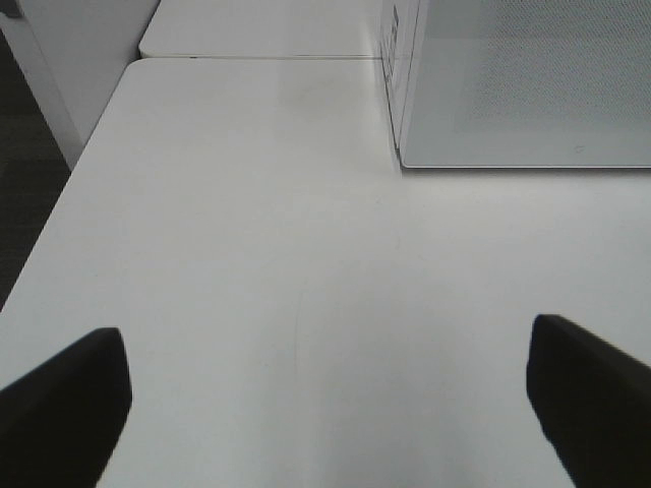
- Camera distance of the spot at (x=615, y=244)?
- Depth: 18.7 inches.
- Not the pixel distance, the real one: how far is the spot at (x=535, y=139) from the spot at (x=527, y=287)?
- Around 6.2 inches, point to point.
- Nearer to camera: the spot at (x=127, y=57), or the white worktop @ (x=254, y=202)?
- It's the white worktop @ (x=254, y=202).
